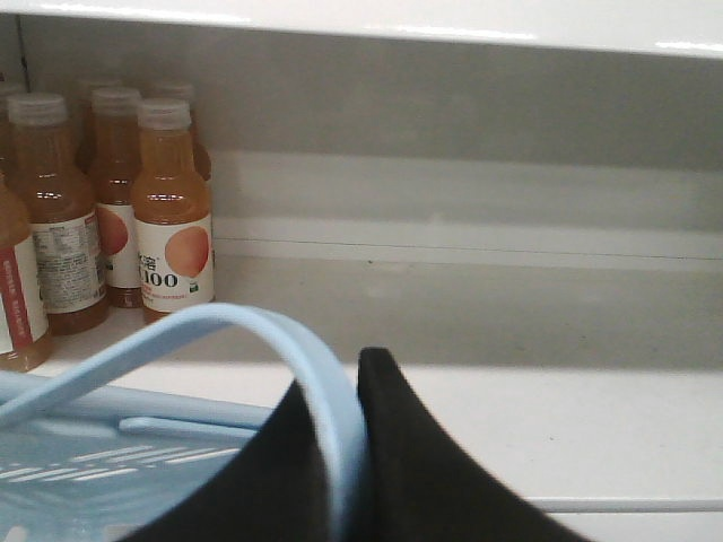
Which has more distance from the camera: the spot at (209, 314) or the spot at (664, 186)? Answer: spot at (664, 186)
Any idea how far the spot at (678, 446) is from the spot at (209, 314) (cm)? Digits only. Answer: 41.9
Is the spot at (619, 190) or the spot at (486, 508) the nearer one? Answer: spot at (486, 508)
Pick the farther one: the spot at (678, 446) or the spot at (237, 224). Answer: spot at (237, 224)
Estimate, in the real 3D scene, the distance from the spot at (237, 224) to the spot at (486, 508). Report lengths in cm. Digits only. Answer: 60.7
